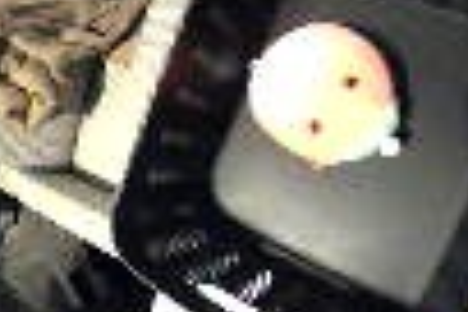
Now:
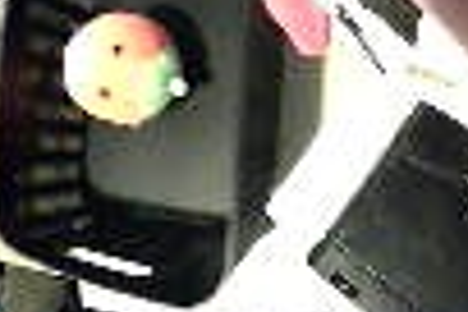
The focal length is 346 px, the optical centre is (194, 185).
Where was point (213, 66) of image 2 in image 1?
[416, 125]
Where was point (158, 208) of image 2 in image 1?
[291, 252]
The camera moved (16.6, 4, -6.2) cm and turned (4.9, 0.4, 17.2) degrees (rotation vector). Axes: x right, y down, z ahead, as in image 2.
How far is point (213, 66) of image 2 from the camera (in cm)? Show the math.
Same point in image 1: (416, 125)
Lens distortion: too large to triangulate
Depth ≈ 37.0 cm
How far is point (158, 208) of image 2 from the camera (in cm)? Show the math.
Same point in image 1: (291, 252)
Lens distortion: small
With the camera's turn undone = (291, 252) rotated by (-4.9, -0.4, -17.2) degrees = (310, 251)
Parallax in x = 310 − 158 = 152 px
Pixels from centre = 310 − 194 = 116 px
Depth = (focal length × move right − pixels from centre × move ahead) ÷ parallax = (346 × 16.6 − 116 × (-6.2)) ÷ 152 = (5743.6 − (-719.2)) ÷ 152 = 6462.8 ÷ 152 = 42.5 cm
